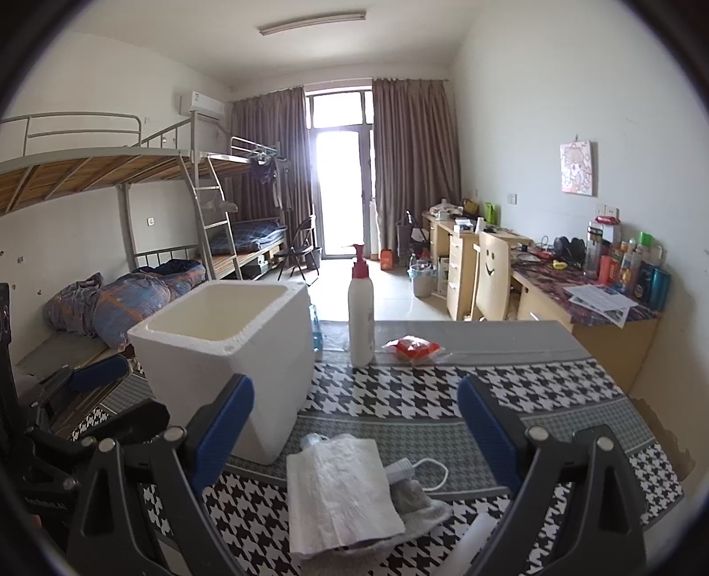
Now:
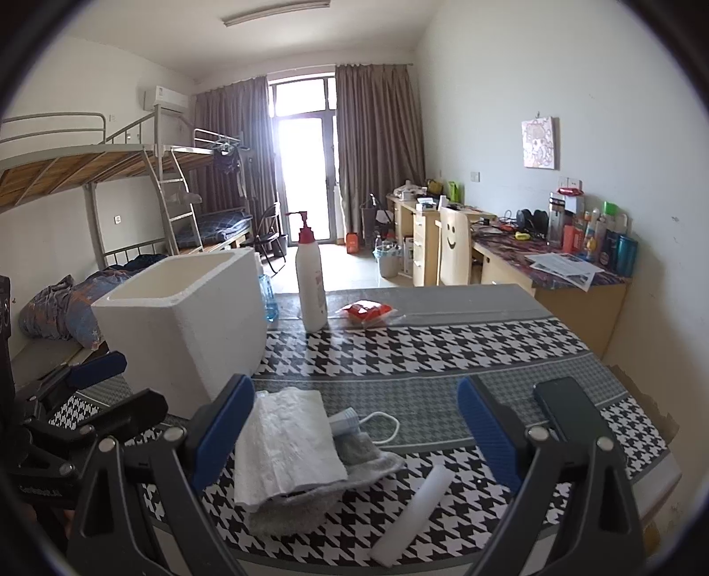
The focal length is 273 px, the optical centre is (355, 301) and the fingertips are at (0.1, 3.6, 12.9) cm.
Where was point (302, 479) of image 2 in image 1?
[364, 535]
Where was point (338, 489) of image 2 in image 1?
[397, 543]
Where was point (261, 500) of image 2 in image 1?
[318, 551]
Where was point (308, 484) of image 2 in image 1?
[369, 539]
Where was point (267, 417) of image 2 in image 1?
[323, 467]
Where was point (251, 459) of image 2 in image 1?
[307, 509]
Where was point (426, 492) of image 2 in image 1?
[471, 539]
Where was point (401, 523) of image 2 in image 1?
[446, 567]
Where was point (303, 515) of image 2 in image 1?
[360, 565]
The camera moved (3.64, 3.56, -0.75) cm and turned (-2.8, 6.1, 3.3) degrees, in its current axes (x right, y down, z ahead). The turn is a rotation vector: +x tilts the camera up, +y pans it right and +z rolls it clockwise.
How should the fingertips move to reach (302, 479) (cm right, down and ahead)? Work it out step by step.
Same point in image 1: (364, 535)
Lens distortion: too large to triangulate
Depth ≈ 15.6 cm
Right of the camera ≈ -3.6 cm
Down from the camera ≈ 12.3 cm
Offset = (right, down, depth) - fingertips = (-3.6, 12.3, 15.6) - (0.1, 3.6, 12.9) = (-3.7, 8.7, 2.7) cm
If I closed now, would that point be between the fingertips? no
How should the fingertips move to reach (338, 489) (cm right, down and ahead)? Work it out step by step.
Same point in image 1: (397, 543)
Lens distortion: too large to triangulate
Depth ≈ 15.3 cm
Right of the camera ≈ -1.1 cm
Down from the camera ≈ 12.8 cm
Offset = (right, down, depth) - fingertips = (-1.1, 12.8, 15.3) - (0.1, 3.6, 12.9) = (-1.2, 9.2, 2.4) cm
If I closed now, would that point be between the fingertips? no
